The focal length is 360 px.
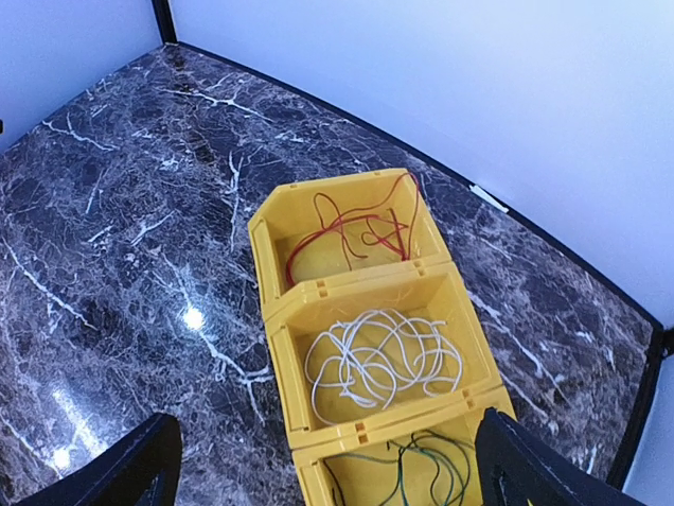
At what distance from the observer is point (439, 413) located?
9.80 inches

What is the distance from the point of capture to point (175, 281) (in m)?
0.38

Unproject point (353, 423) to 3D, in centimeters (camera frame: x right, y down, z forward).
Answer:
(1.2, 12.4, 24.5)

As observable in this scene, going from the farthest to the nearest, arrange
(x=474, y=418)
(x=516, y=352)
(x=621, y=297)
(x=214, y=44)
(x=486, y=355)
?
(x=214, y=44) > (x=621, y=297) > (x=516, y=352) > (x=474, y=418) > (x=486, y=355)

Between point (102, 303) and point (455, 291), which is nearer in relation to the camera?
point (455, 291)

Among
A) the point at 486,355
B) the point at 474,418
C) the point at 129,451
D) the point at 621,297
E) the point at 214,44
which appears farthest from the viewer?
the point at 214,44

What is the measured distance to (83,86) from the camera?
632mm

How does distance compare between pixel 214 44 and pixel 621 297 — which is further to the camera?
pixel 214 44

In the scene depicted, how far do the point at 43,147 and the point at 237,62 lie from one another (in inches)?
16.83

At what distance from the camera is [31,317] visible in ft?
1.12

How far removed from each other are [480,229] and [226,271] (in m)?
0.32

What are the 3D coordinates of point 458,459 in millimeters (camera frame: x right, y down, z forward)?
(116, 195, 294)

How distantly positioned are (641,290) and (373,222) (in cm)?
40.9

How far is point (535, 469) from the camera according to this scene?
0.07m

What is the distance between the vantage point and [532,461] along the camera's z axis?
6.7 cm

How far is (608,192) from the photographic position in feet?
1.18

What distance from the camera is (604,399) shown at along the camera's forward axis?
0.33 meters

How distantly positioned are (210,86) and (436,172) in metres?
0.43

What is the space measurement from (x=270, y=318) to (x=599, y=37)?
435 mm

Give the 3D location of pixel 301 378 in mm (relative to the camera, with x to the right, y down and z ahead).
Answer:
(-30, 106, 294)

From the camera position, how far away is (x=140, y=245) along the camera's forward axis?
0.41m

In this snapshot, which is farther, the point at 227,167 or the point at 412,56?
the point at 227,167

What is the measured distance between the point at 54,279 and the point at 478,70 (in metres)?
0.60
